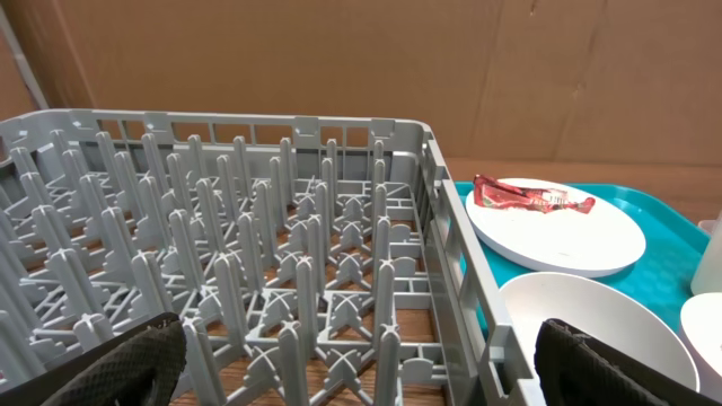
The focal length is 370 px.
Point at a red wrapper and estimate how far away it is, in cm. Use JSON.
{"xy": [498, 195], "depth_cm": 44.8}
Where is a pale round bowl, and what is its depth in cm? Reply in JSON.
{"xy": [545, 294], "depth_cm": 29.6}
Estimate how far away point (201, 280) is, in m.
0.32
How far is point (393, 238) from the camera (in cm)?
38.5
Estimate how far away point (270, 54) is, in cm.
54.2
